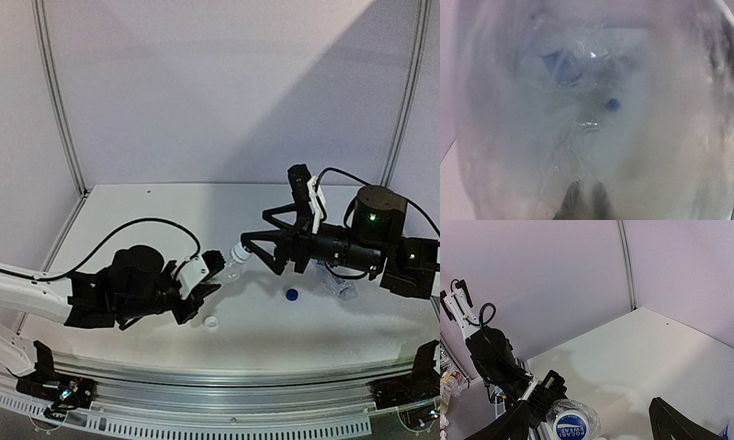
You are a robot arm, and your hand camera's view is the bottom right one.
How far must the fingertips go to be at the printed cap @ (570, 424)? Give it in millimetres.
29 mm
